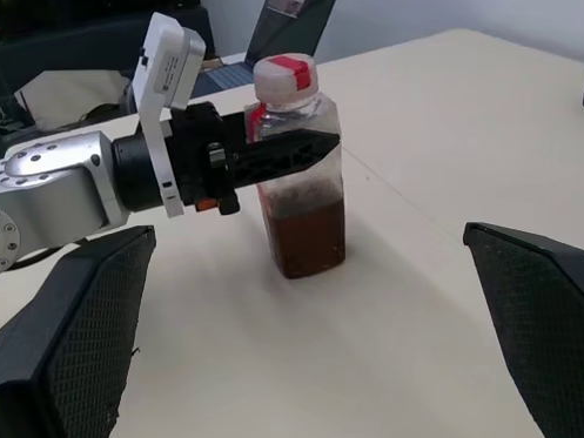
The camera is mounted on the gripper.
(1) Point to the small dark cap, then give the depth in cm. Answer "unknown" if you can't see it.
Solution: unknown
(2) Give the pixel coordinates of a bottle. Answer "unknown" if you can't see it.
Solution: (307,229)
